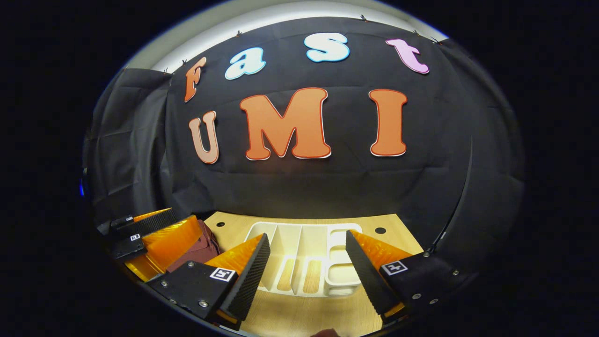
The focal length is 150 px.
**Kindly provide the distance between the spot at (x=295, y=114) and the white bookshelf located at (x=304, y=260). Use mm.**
585

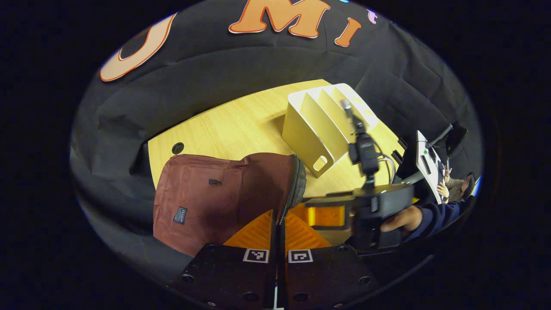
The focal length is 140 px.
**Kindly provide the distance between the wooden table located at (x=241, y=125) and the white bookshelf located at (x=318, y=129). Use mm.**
304

